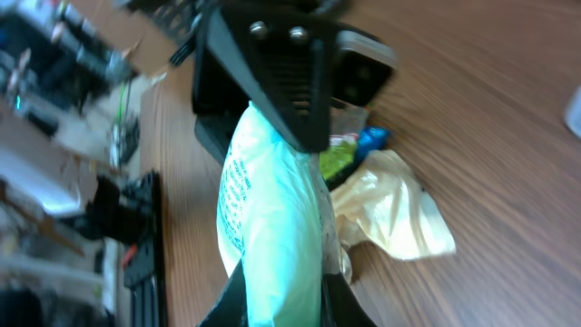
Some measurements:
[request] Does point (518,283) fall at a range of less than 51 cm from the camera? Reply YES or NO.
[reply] YES
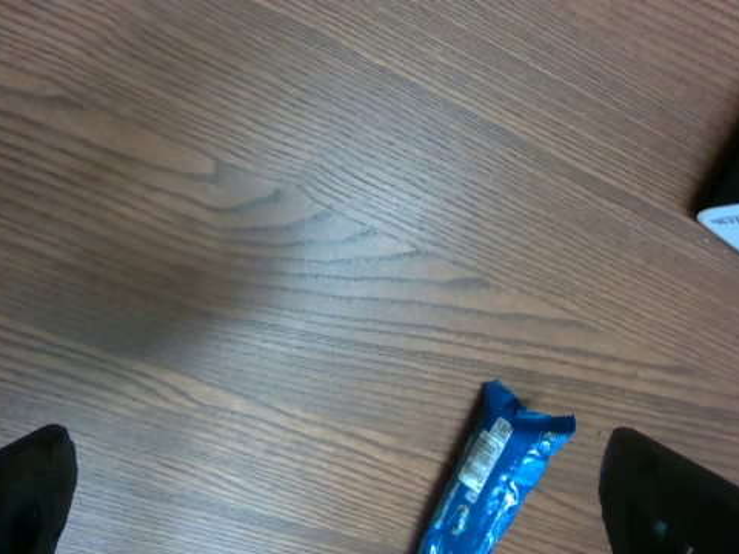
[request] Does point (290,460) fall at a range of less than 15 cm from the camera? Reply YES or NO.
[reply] NO
